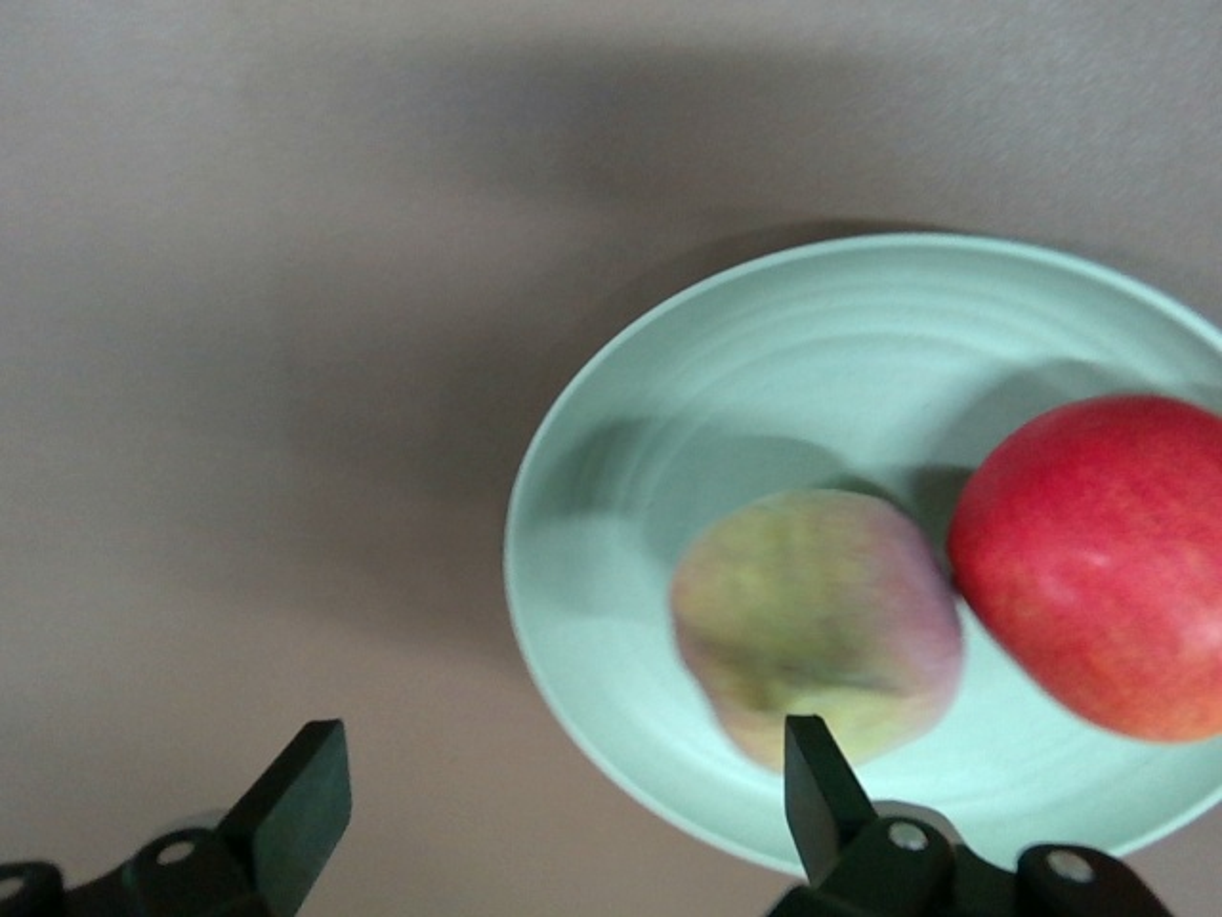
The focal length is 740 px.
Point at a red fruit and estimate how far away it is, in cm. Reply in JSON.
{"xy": [1096, 566], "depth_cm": 15.3}
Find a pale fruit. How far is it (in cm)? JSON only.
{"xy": [820, 621], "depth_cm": 16.5}
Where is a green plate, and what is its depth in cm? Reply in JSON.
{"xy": [632, 411], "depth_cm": 22.1}
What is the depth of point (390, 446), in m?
0.262
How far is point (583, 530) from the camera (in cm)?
24.2
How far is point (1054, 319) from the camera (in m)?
0.184
